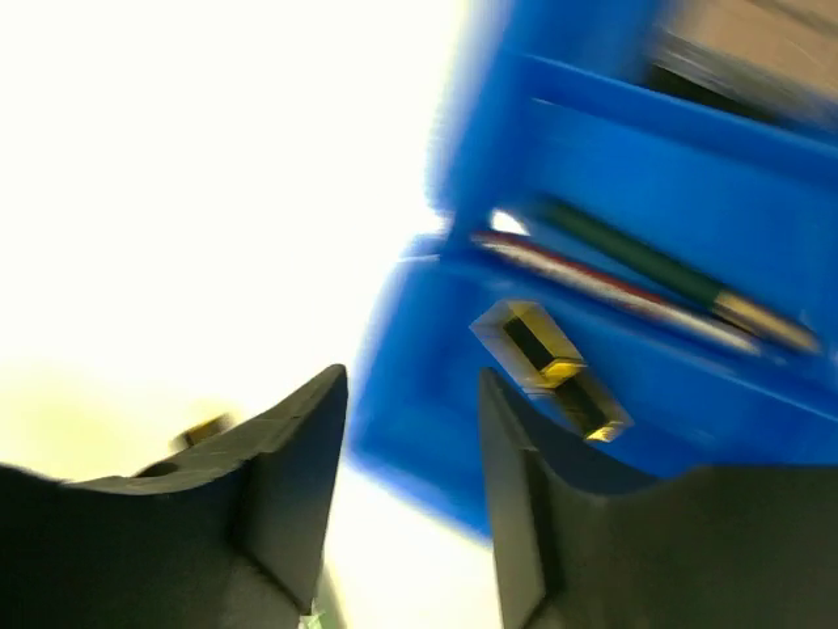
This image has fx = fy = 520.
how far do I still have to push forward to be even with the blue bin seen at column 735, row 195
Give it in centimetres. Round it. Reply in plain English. Still 11 centimeters.
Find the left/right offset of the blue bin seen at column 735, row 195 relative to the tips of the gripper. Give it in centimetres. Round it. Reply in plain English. From here, 14 centimeters to the right.
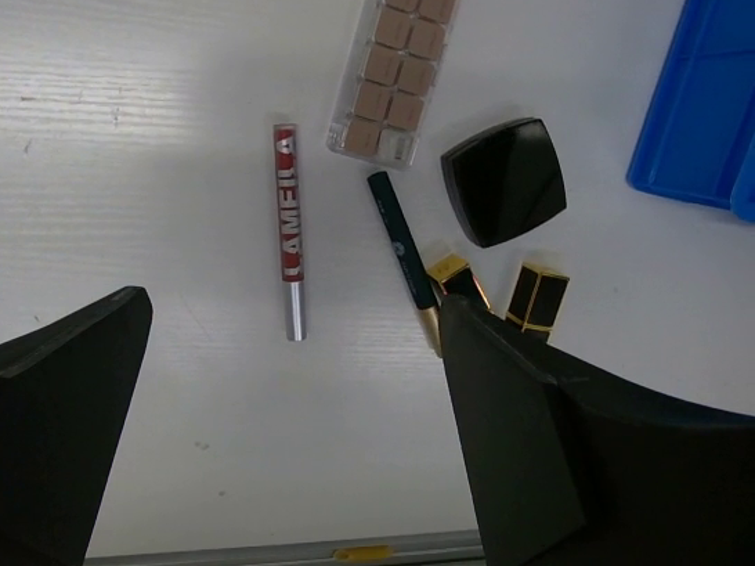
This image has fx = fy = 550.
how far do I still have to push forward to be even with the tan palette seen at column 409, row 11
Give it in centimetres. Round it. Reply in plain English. Still 21 centimeters.
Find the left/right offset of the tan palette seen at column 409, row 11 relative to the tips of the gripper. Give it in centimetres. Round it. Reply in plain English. From here, 6 centimeters to the right.
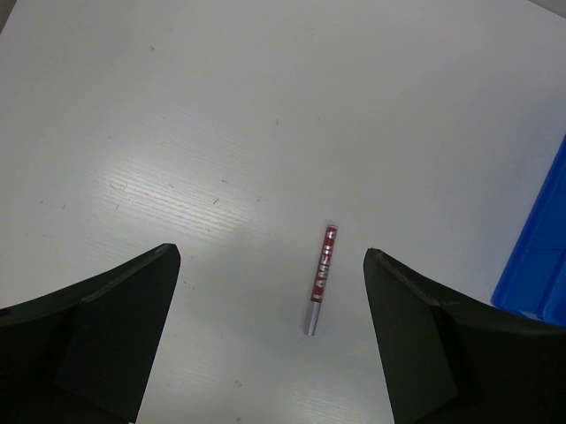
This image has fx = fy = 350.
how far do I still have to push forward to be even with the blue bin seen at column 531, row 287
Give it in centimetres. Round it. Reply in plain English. Still 11 centimeters.
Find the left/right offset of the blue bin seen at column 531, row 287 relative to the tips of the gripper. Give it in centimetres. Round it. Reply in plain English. From here, 30 centimeters to the right.
